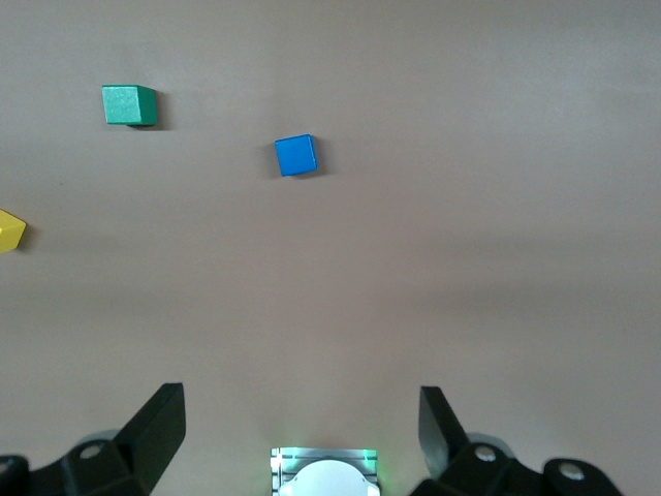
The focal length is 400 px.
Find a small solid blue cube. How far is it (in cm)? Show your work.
Location: (294, 150)
Edges: (292, 136), (299, 174)
Span in pixels = √((299 - 292)² + (174 - 136)²) = 39 px
True span ≈ 5.1 cm
Depth = focal length × true span / span in pixels = 400 × 5.1 / 39 = 52.3 cm
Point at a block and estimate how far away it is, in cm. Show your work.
Location: (129, 103)
Edges: (129, 85), (129, 124)
Span in pixels = 124 - 85 = 39 px
True span ≈ 5.0 cm
Depth = focal length × true span / span in pixels = 400 × 5.0 / 39 = 51.3 cm
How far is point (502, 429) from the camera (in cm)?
70.9
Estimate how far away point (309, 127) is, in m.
0.581
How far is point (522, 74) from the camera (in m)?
0.560
